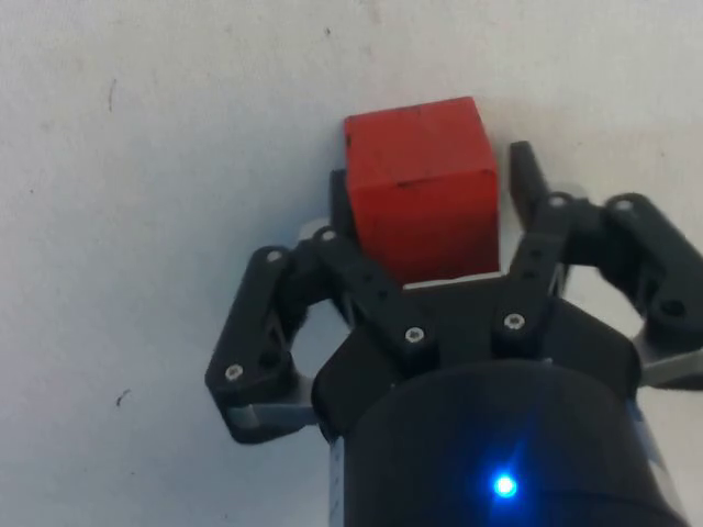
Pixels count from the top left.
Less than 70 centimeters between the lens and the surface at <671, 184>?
yes

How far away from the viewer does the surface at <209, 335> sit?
32.5 centimeters

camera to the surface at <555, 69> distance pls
24.5 centimeters

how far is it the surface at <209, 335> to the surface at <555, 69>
19.5 centimeters

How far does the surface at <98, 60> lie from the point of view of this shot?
23.6 centimeters

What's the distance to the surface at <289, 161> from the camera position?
26.5 centimeters

